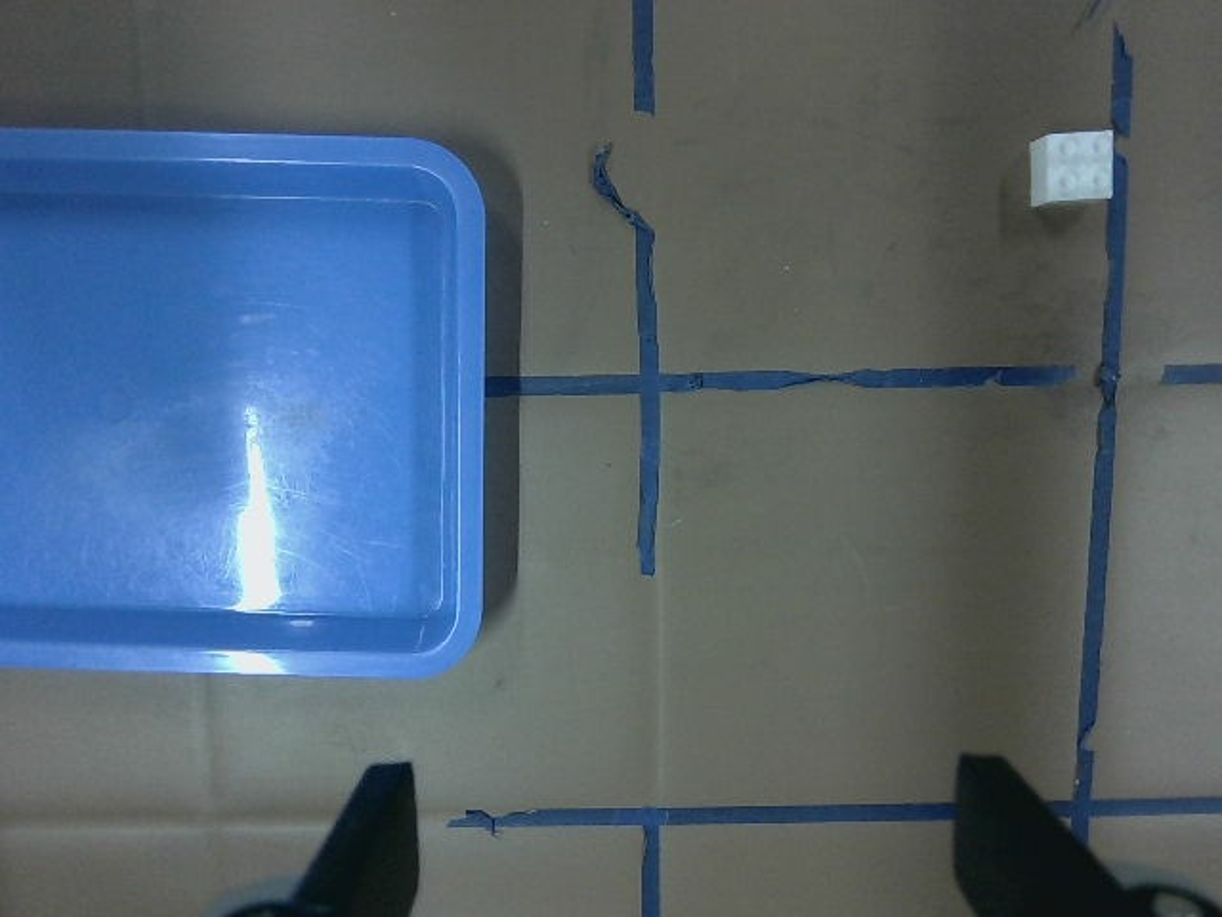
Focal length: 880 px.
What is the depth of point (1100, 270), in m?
0.451
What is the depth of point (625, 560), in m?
0.471
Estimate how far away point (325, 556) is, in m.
0.470
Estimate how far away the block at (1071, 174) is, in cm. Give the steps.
True size ≈ 3.2 cm
Endpoints: (1070, 132), (1073, 201)
Apparent size = √((1073 − 1070)² + (201 − 132)²) = 69 px
Depth = focal length × true size / apparent size = 880 × 3.2 / 69 = 40.8 cm
